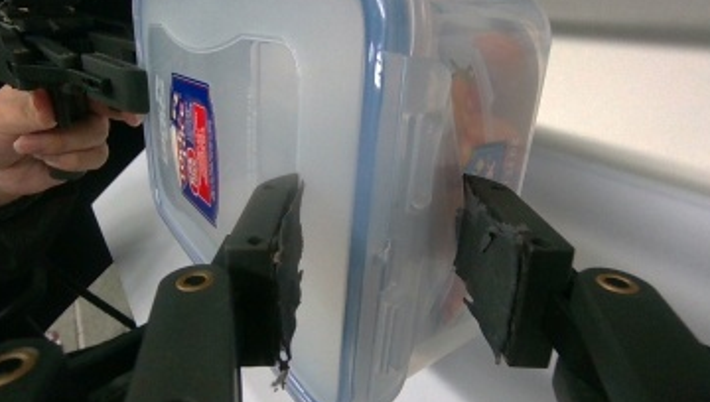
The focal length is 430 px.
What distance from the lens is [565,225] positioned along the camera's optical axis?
0.23m

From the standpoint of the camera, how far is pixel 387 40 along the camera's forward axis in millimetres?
81

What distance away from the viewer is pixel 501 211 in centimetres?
8.9

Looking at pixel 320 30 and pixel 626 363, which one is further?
pixel 320 30

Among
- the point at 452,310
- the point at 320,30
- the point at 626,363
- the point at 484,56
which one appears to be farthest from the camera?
the point at 452,310

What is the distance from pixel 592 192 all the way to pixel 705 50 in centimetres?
9.5

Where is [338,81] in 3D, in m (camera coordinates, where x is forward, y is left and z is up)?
(0.091, 0.004, 0.026)

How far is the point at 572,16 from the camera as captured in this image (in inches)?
11.49

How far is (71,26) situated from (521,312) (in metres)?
0.30

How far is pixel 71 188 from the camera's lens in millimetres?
362

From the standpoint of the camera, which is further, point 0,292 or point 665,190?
point 0,292

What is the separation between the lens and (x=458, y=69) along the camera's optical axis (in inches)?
4.21

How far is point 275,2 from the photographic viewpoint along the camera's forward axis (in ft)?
0.36

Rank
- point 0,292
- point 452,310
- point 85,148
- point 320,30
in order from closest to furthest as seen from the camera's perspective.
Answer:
point 320,30 → point 452,310 → point 85,148 → point 0,292

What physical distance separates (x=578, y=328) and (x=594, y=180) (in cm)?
18.9

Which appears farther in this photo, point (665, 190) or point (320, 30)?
point (665, 190)

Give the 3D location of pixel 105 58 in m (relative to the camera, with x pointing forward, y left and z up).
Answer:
(0.218, 0.132, 0.075)

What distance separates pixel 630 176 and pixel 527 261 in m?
0.18

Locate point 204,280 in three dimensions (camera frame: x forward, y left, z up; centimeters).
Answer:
(6.9, 2.5, -1.3)

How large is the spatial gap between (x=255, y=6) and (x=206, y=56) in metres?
0.06

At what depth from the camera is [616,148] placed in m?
0.22

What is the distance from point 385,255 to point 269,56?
2.71 inches

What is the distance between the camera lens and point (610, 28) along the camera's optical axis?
10.64 inches
